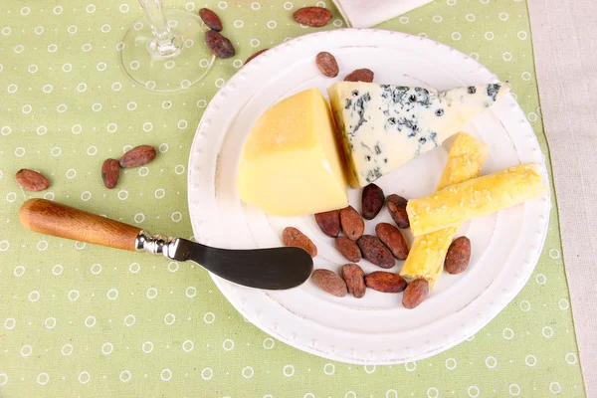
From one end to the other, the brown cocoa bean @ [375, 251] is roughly 26 mm.
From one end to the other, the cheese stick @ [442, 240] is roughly 89 mm.
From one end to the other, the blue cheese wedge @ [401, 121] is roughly 106 mm.
